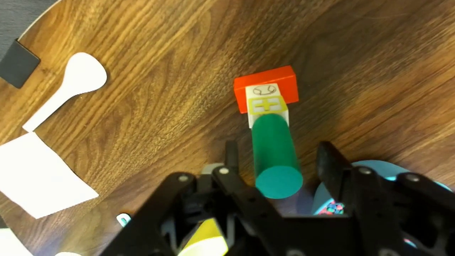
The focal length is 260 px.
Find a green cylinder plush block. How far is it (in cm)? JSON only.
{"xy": [277, 167], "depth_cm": 15.0}
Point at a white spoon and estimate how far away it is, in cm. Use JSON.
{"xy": [86, 75], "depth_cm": 26.8}
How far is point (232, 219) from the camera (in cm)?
10.2
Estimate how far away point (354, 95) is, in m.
0.285
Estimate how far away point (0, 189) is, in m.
0.372
